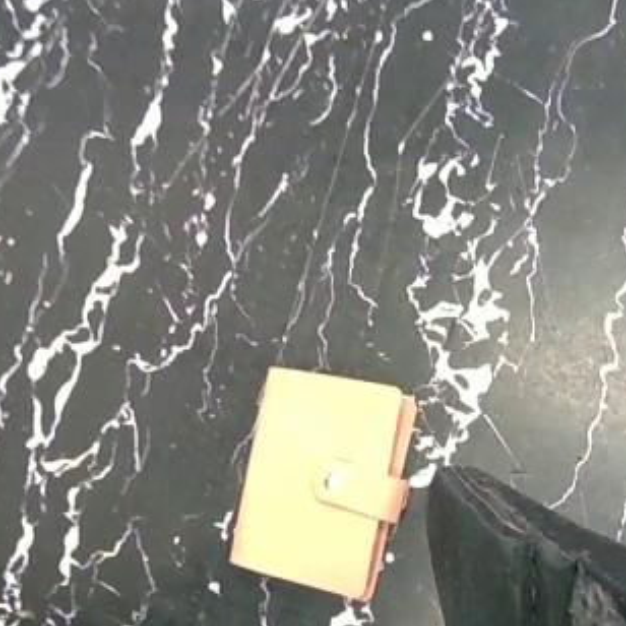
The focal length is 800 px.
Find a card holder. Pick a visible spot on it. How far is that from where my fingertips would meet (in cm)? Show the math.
Where the fingertips would meet: at (191, 480), depth ≈ 14.9 cm
Card holder: at (322, 505), depth ≈ 39.5 cm
Forward = object depth − fingertip depth = 39.5 − 14.9 = 24.6 cm
Right of the fingertips ≈ 5.1 cm
Down from the fingertips ≈ 4.0 cm
Straight-line distance = √(forward² + right² + down²) = √(24.6² + 5.1² + 4.0²) = 25.4 cm
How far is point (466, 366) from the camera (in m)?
0.39
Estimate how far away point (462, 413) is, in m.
0.39
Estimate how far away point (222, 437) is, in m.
0.44
